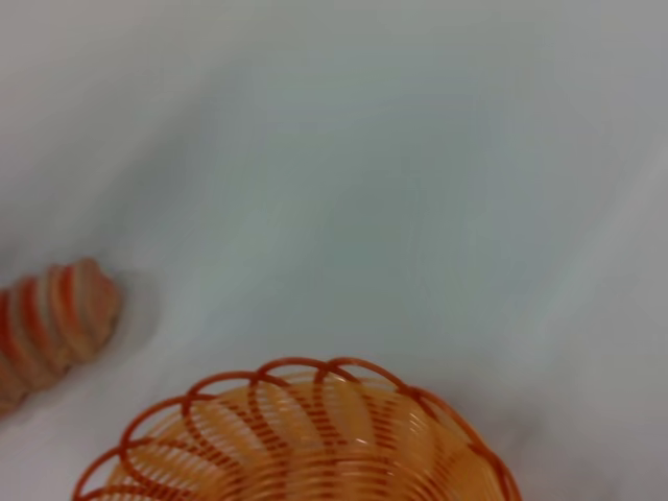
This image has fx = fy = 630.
distance camera the bread at (46, 318)
Give it in millimetres. Use a full sentence.
Measured from the camera, the bread at (46, 318) is 328 millimeters away.
Going by depth from the camera, is the surface at (169, 157) the nearer one relative to the surface at (647, 30)? Return a boolean.
false
Say the depth of the surface at (631, 385). Give it in millimetres. Use a full sentence.
The range from the camera to the surface at (631, 385) is 254 millimeters.
the depth at the surface at (559, 242)? Give it in millimetres. Use a full sentence.
The camera is separated from the surface at (559, 242) by 293 millimeters.
The surface at (113, 55) closer than the surface at (228, 434)? Return a boolean.
false
The surface at (17, 470): less than 200 millimeters from camera? Return a boolean.
false
